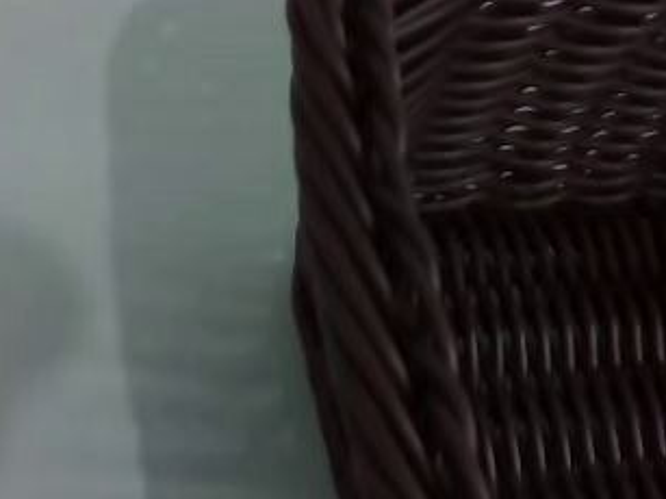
### How far from the camera would you say the point at (163, 109) is? Report lengths in cm. Use a full sentence.
Along the camera's viewing axis, the point at (163, 109) is 31.8 centimeters out.

### From where this photo was taken, how far away is the point at (228, 324)? Report lengths in cm. Use a full sentence.
The depth of the point at (228, 324) is 30.3 centimeters.

### What depth does the camera see the point at (155, 454) at? Report lengths in cm. Use a full sentence.
From where the picture was taken, the point at (155, 454) is about 28.4 centimeters away.

### So how far away from us is the point at (113, 493) in this picture? Report lengths in cm. Use a full sentence.
Along the camera's viewing axis, the point at (113, 493) is 27.8 centimeters out.

